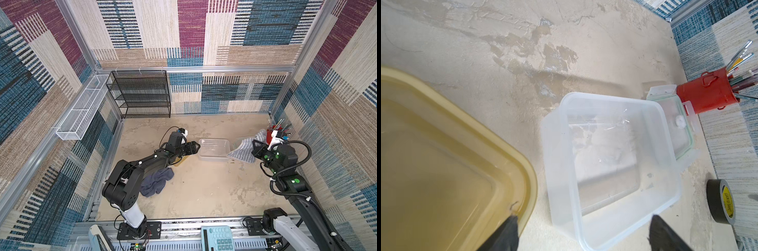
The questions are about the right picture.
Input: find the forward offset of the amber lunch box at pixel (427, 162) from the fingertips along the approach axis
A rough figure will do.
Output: Something like 2 inches.
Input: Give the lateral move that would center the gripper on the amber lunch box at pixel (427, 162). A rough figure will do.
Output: That's 5 inches to the left.
